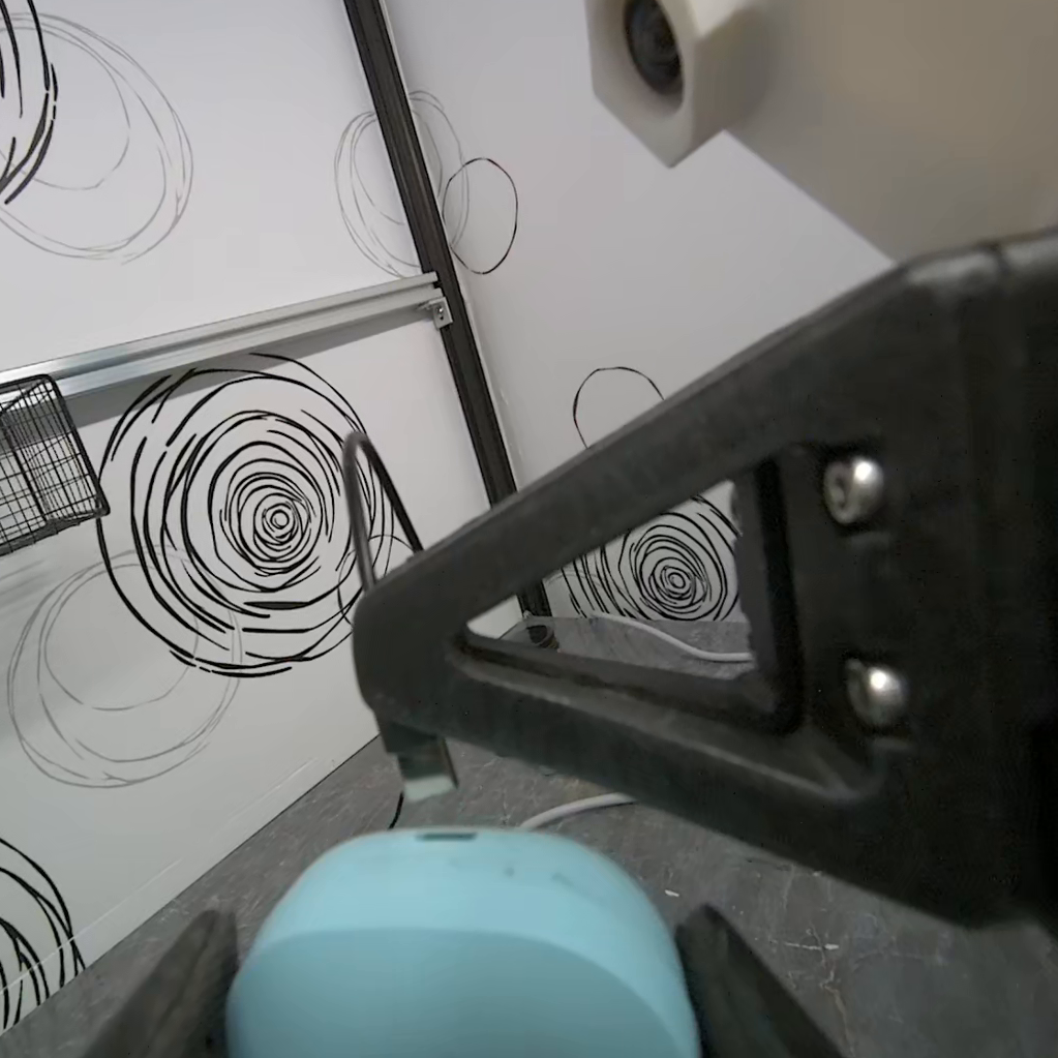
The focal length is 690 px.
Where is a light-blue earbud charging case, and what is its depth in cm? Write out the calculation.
Location: (461, 983)
Opposite edges: (233, 987), (685, 987)
Size in the image = 685 − 233 = 452 px
Actual size ≈ 4.9 cm
Distance = focal length × actual size / size in the image = 690 × 4.9 / 452 = 7.5 cm
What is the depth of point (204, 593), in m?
0.678
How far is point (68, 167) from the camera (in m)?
0.606
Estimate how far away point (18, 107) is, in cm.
58.0
